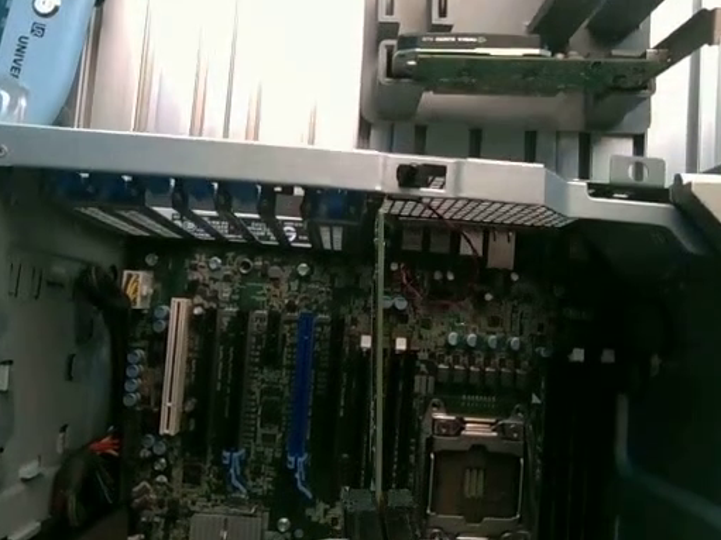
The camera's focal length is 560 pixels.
Prompt: Find the cpu socket and give the pixel.
Response: (471,467)

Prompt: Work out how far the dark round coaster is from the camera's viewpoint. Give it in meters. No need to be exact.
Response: I'd need a view that shows the dark round coaster, and this one doesn't.

